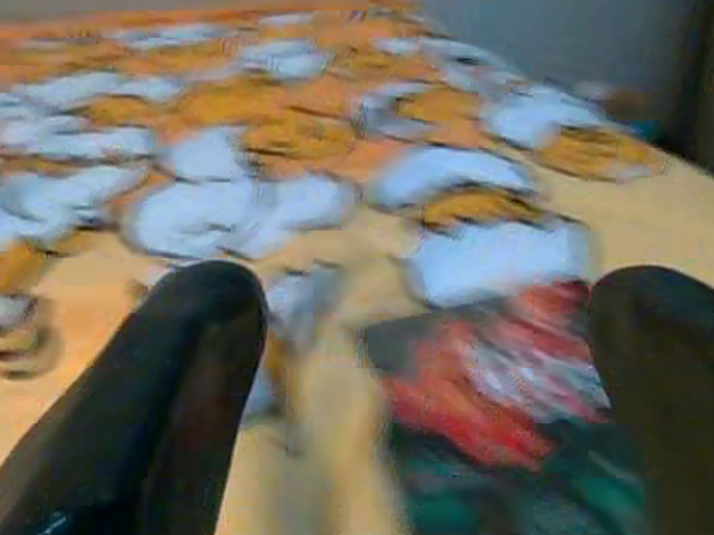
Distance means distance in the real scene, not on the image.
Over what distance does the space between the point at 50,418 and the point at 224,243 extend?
448 mm

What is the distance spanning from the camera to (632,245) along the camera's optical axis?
468 mm

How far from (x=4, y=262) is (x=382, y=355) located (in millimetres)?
294

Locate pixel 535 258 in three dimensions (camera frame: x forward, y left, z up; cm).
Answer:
(45.5, -11.8, 0.6)

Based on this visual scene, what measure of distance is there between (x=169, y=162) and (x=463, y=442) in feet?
1.434

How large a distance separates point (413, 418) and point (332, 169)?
0.319 metres

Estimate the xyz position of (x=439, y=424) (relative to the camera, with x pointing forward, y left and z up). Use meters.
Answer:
(0.335, -0.040, -0.074)

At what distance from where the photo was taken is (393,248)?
48.1 centimetres

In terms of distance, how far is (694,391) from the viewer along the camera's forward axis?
0.252ft

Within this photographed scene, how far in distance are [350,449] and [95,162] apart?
17.91 inches

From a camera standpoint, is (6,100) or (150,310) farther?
(6,100)

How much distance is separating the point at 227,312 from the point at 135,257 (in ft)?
1.432

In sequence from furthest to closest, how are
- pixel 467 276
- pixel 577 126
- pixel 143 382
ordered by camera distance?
pixel 577 126 → pixel 467 276 → pixel 143 382

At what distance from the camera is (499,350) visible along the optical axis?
1.229ft

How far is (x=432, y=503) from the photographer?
30.1 cm

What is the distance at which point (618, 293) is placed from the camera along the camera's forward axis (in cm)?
9.9

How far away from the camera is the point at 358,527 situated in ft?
0.972

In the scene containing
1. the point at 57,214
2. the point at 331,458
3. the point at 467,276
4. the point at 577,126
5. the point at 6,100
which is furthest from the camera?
the point at 6,100

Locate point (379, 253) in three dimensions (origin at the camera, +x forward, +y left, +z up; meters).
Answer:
(0.475, -0.016, 0.010)

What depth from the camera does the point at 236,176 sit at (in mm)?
616

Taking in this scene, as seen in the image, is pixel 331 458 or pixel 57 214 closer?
pixel 331 458

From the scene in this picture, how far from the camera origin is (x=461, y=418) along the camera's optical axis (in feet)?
1.106

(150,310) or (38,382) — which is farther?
(38,382)
